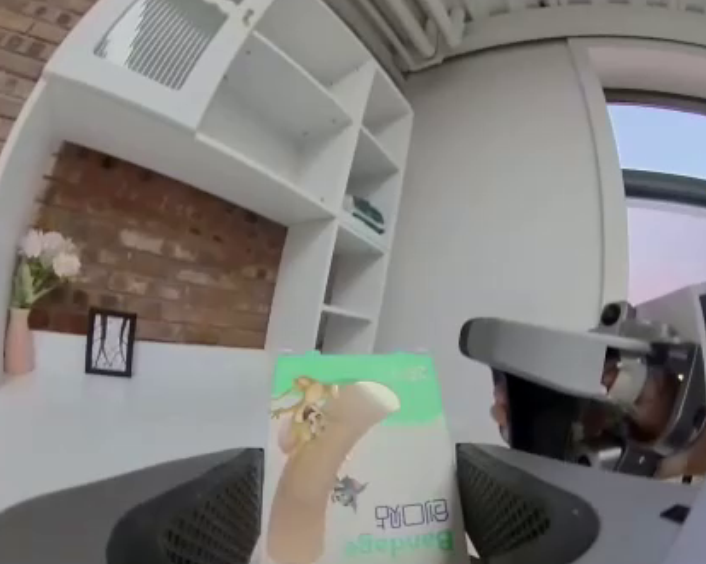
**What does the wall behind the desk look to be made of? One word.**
Brick

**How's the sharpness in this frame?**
It's somewhat soft, with fine detail smeared across much of the frame.

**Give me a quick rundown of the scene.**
A gripper is holding a green and white bandage box upside down in front of a white desk and shelving unit. The desk has a pink vase of pale flowers and a black picture frame on it, with brick wall behind. On the right there's another gripper-like device and a window.

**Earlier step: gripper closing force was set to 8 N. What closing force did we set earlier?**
8 N

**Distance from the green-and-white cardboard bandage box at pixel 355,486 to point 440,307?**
about 42.5 inches

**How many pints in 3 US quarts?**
6 pints

